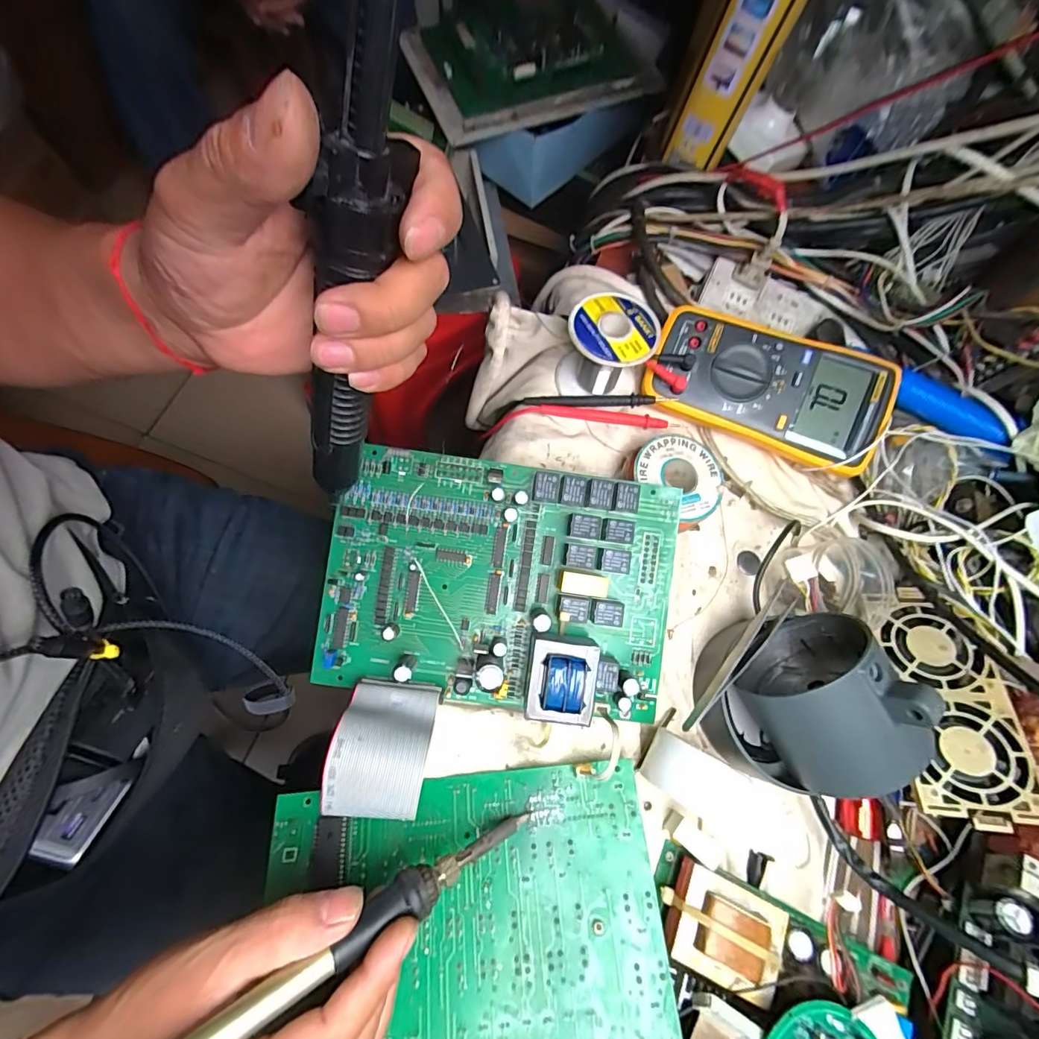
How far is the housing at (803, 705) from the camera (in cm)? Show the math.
Edges: (693, 696), (942, 697)
Real span ≈ 14.8 cm
Apparent span = √((942 − 693)² + (697 − 696)²) = 249 px
Focal length ≈ 480 px
Distance from the camera = focal length × real span ÷ apparent span = 480 × 14.8 ÷ 249 = 28.5 cm
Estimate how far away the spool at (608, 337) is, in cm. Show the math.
Edges: (609, 292), (609, 394)
Real span ≈ 7.8 cm
Apparent span = 394 − 292 = 102 px
Distance from the camera = focal length × real span ÷ apparent span = 480 × 7.8 ÷ 102 = 36.7 cm
